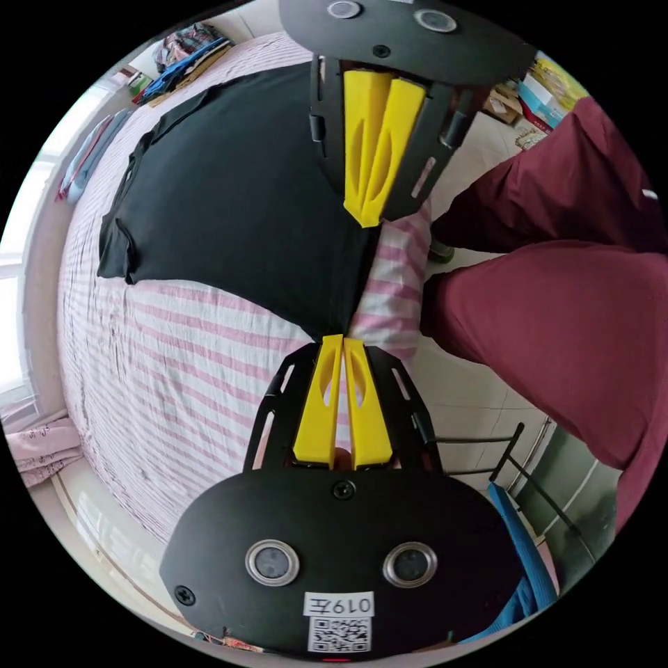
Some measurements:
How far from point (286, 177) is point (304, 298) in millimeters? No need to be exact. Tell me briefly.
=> Somewhere around 142 millimeters.
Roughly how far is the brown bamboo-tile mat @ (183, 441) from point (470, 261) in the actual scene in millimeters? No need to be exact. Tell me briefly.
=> This photo doesn't show any brown bamboo-tile mat.
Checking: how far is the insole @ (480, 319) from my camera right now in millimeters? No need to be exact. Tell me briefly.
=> I can't find the insole in this picture.
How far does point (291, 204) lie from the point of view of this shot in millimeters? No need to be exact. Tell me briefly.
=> It's roughly 174 millimeters from the lens.
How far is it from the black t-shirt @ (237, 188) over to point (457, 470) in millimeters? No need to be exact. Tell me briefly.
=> Roughly 1334 millimeters in a straight line.
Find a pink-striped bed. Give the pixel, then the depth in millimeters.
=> (174, 390), 247 millimeters
